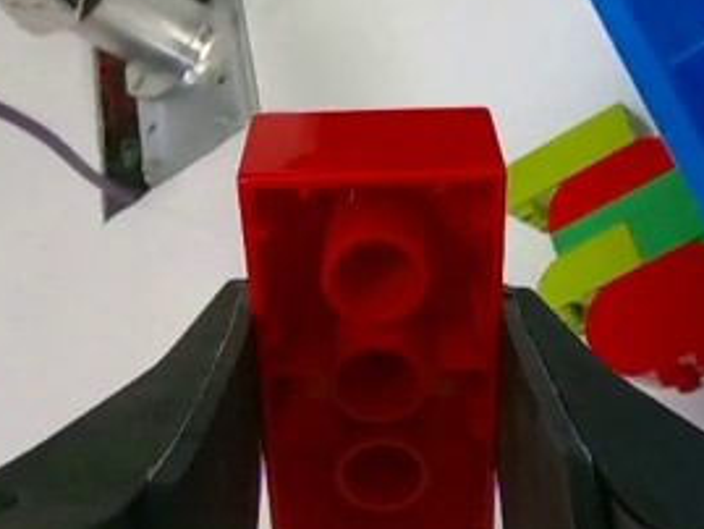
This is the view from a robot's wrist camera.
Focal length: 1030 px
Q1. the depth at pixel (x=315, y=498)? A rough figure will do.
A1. The depth is 6in.

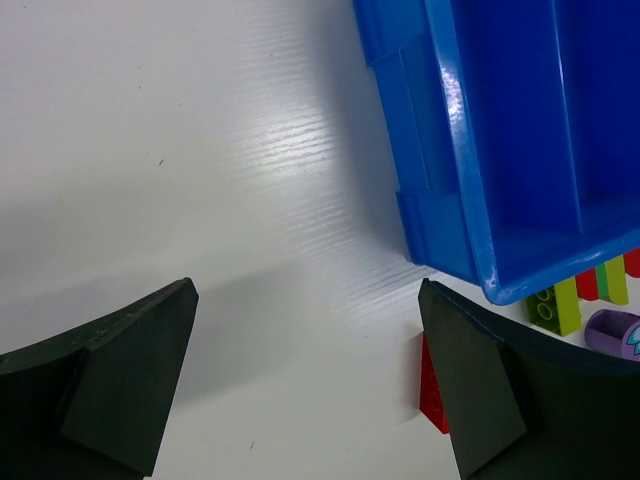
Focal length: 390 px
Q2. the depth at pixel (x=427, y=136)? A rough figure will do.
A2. The depth is 8in.

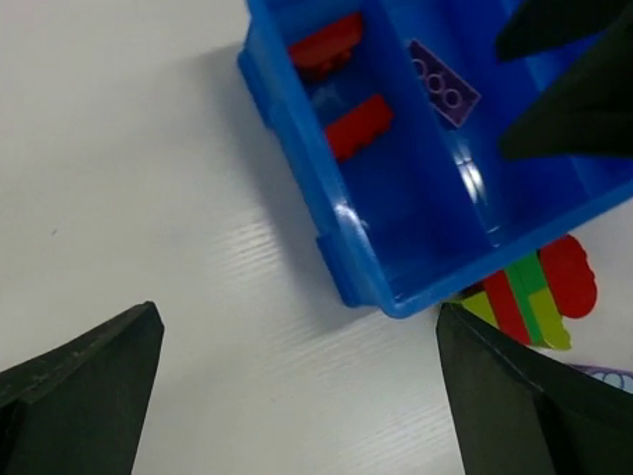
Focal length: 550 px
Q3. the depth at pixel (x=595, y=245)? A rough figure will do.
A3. The depth is 17in.

